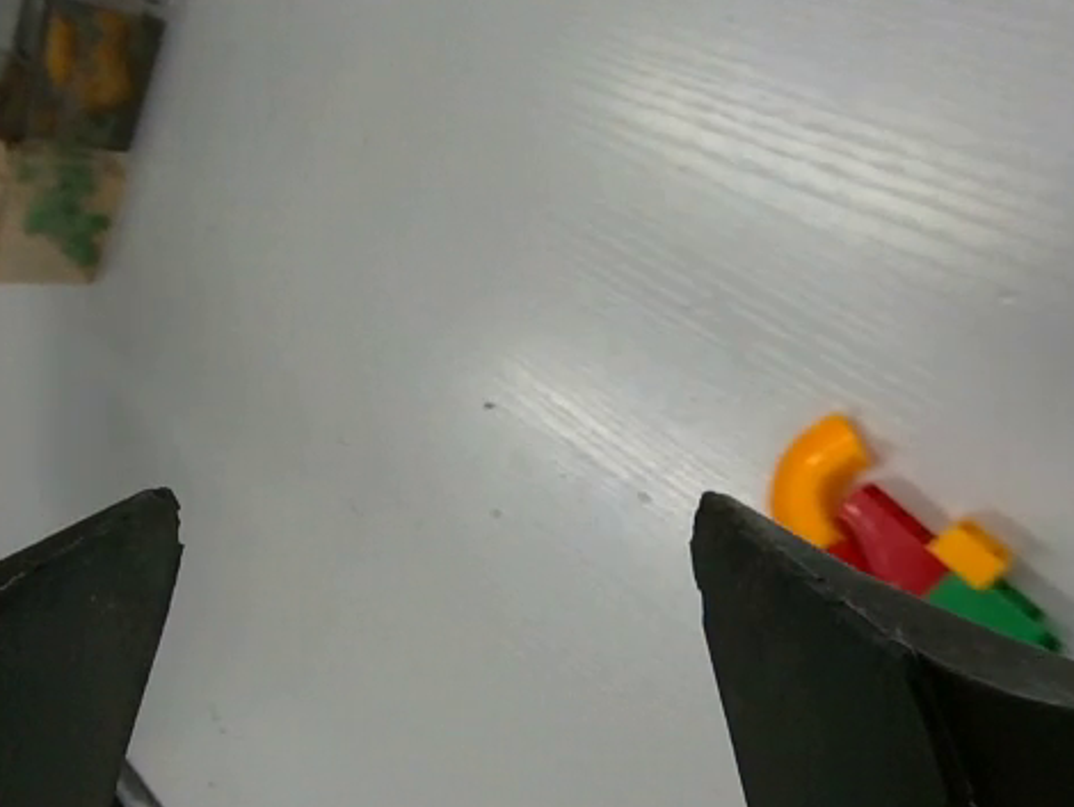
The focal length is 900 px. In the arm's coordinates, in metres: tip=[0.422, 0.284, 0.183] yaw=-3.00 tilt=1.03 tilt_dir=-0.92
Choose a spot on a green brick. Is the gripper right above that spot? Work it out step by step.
Green brick: pixel (997, 606)
Going straight down, the gripper lands at: (786, 449)
Offset right in the picture ≈ 0.060 m
Offset up in the picture ≈ -0.037 m
Picture right, in the arm's axes = (cos(yaw), sin(yaw)) = (cos(-3.00), sin(-3.00)) = (-0.990, -0.141)
Picture up, in the arm's axes = (-sin(yaw), cos(yaw)) = (0.141, -0.990)
Move = offset right × picture right + offset up × picture up = 0.060 × (-0.990, -0.141) + (-0.037) × (0.141, -0.990) = (-0.065, 0.028) m
New position = tip + move = (0.422, 0.284) + (-0.065, 0.028) = (0.357, 0.312) m
Length of the move = √((-0.065)² + 0.028²) = 0.071 m
Lined up (within 0.02 m)? 0.071 ≥ 0.02, so no
